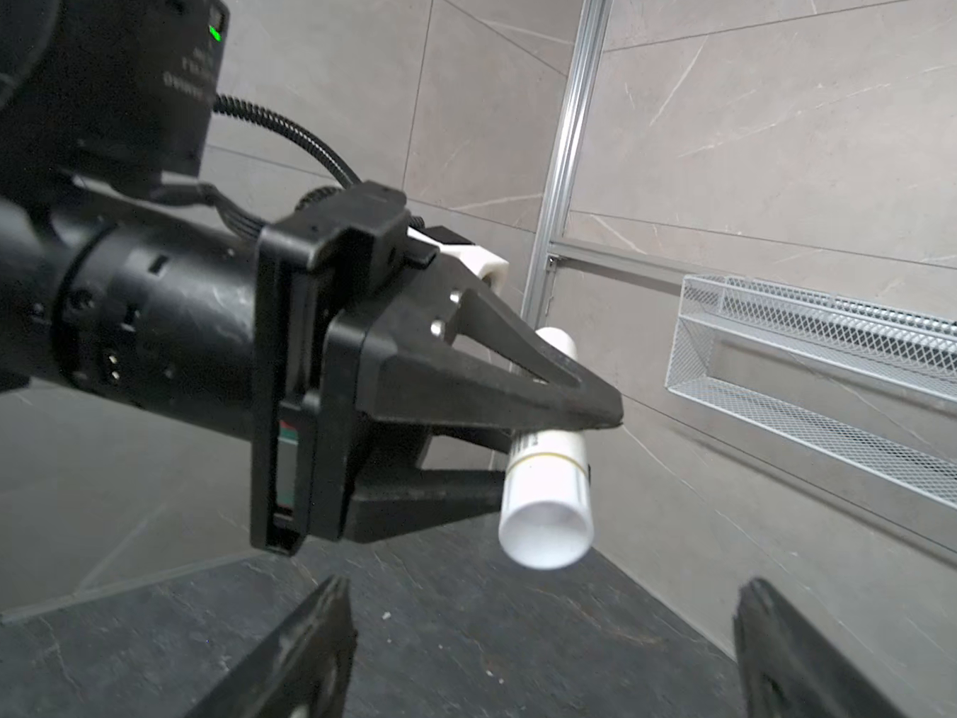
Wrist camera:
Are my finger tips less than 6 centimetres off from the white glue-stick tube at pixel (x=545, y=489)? yes
